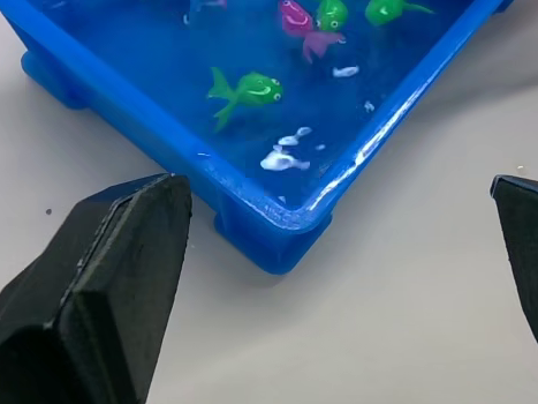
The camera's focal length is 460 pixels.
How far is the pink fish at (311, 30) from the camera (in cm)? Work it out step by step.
Physical size ≈ 3.6 cm
Endpoints: (288, 0), (326, 50)
Size in the image = √((326 - 288)² + (50 - 0)²) = 63 px
Distance = focal length × physical size / size in the image = 460 × 3.6 / 63 = 26.3 cm
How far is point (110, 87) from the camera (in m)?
0.169
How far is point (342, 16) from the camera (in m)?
0.256
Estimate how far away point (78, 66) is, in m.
0.171
